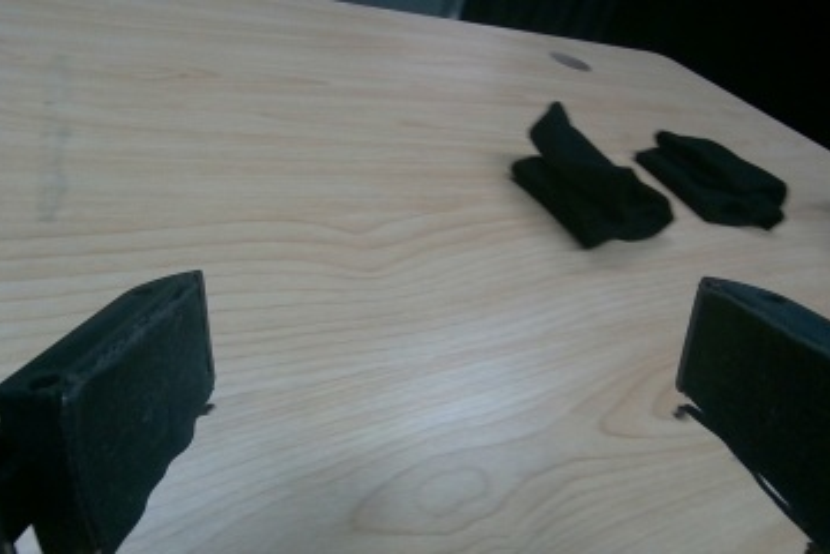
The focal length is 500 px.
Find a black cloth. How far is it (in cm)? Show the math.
Pixel: (734, 192)
Edges: (652, 147), (778, 220)
Span in pixels = sqrt((778 - 652)^2 + (220 - 147)^2) = 146 px
Actual span ≈ 10.2 cm
Distance from the camera = focal length * actual span / span in pixels = 500 * 10.2 / 146 = 34.9 cm
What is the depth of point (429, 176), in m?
0.284
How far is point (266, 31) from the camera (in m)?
0.387
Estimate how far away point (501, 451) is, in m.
0.163
